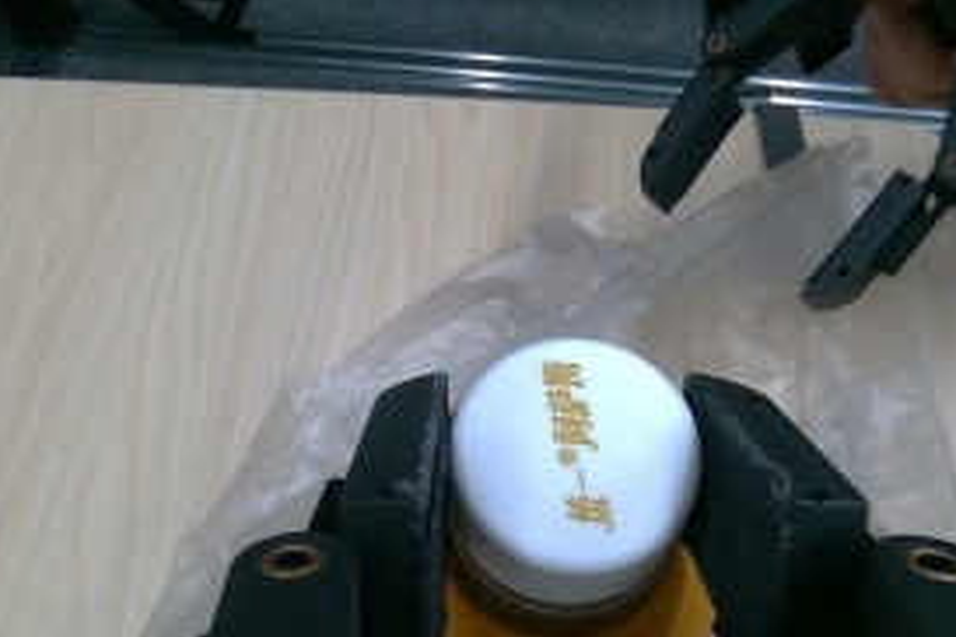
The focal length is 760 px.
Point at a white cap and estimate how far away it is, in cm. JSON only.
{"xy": [576, 428], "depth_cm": 9.4}
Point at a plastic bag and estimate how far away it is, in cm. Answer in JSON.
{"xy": [684, 292], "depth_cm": 32.7}
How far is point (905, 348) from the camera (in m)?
0.290
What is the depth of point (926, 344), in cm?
32.2
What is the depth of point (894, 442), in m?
0.270
